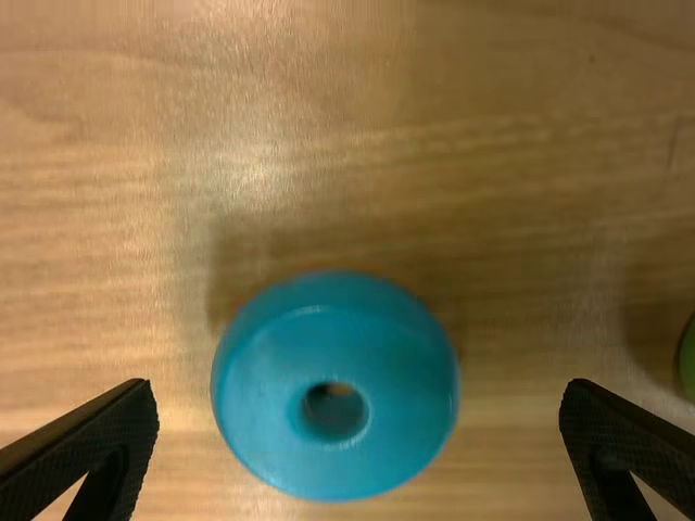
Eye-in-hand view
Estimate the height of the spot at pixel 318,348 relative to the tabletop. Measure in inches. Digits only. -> 0.8
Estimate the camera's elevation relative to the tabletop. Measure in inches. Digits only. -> 4.1
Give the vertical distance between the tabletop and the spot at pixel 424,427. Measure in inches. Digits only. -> 0.8
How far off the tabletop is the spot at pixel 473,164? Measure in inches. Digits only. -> 0.0
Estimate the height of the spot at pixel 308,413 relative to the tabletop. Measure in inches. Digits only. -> 0.6
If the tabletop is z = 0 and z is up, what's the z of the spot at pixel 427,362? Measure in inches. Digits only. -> 0.7
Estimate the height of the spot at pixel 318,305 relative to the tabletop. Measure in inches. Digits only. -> 0.7
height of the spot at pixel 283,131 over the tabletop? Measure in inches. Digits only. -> 0.0
